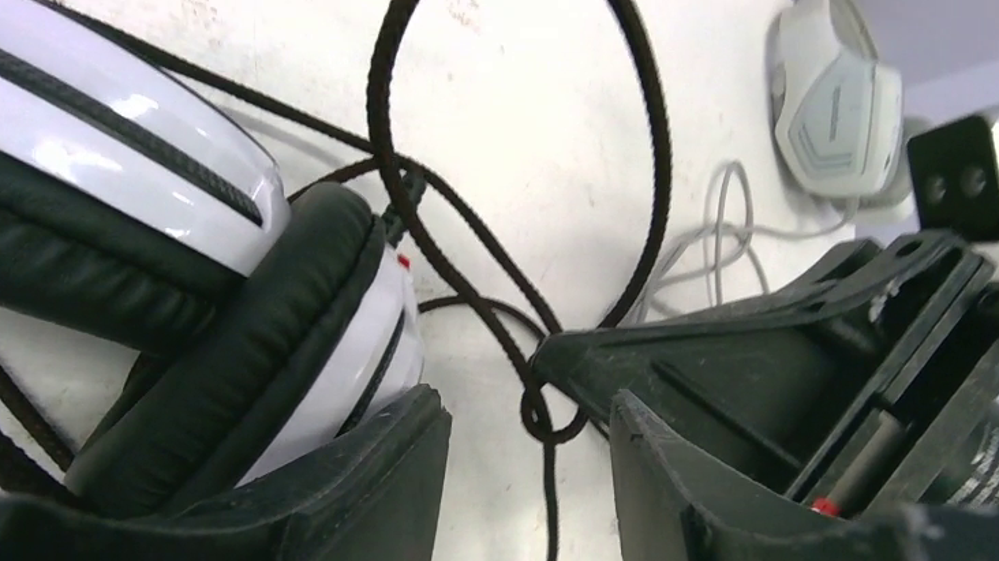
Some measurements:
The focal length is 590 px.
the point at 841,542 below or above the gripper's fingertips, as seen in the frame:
below
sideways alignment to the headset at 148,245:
left 6.7cm
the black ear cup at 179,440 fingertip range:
7.5cm
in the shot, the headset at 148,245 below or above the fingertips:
above
